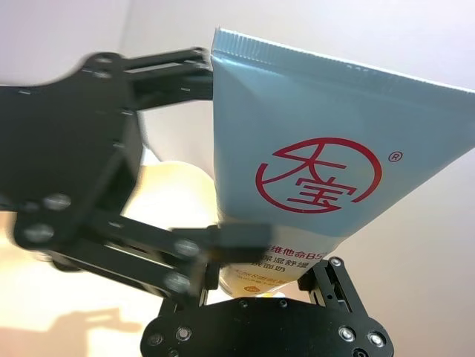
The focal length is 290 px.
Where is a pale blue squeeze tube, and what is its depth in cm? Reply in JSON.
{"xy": [325, 139], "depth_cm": 7.8}
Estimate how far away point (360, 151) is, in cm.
8.0
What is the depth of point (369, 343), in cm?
10.5
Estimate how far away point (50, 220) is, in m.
0.082
